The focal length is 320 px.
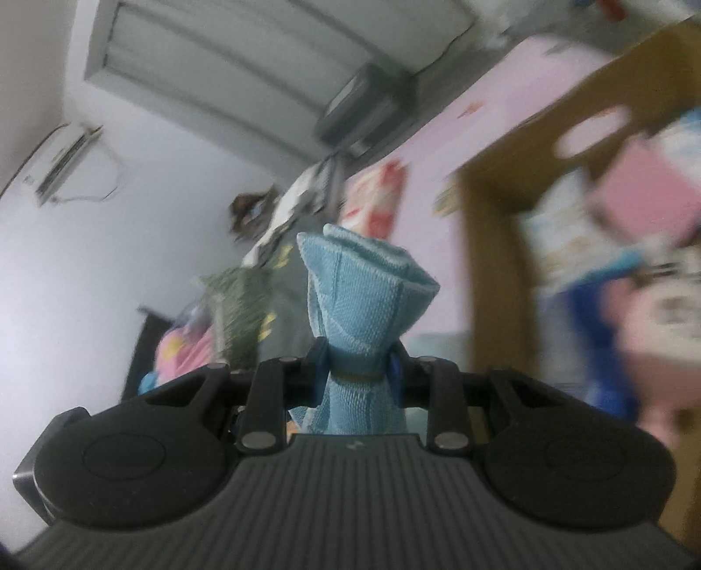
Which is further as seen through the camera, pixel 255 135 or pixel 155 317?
pixel 255 135

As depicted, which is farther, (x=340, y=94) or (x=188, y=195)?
(x=188, y=195)

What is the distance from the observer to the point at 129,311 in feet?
7.022

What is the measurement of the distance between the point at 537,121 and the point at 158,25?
294.1 centimetres

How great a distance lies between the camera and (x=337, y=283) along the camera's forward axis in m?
0.117

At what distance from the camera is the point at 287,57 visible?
206.4 centimetres

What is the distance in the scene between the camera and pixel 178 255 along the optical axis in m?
2.600

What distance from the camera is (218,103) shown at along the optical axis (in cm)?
246.0

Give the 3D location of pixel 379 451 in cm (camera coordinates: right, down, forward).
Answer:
(0.4, 3.4, 5.5)

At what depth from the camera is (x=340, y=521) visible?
0.039 m

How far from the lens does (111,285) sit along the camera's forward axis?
211.0 cm

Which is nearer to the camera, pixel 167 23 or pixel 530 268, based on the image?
pixel 530 268

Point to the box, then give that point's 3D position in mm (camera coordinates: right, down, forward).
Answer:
(491, 246), at (126, -22, 290)

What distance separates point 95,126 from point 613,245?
12.212 ft

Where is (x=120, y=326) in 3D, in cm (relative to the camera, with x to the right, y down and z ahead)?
(-181.3, 44.4, 204.4)

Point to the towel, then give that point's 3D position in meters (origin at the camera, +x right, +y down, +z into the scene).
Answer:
(359,298), at (0.001, 0.010, 0.113)

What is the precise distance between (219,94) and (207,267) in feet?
5.049

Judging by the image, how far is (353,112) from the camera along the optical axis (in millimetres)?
1782

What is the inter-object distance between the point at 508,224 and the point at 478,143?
0.224 m
